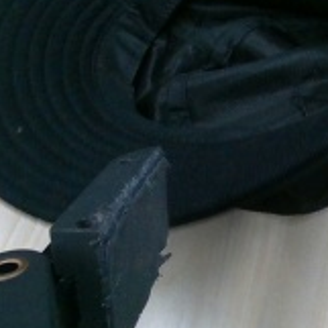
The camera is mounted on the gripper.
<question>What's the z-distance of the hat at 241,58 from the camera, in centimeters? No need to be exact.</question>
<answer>about 29 centimeters</answer>
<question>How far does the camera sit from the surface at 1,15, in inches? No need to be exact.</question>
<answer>about 11 inches</answer>
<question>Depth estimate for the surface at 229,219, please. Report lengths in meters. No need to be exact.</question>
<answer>about 0.25 meters</answer>
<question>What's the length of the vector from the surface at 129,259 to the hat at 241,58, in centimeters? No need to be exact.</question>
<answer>about 24 centimeters</answer>
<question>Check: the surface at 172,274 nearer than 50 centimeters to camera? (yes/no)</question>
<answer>yes</answer>
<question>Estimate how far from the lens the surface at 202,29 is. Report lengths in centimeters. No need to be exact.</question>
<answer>about 31 centimeters</answer>
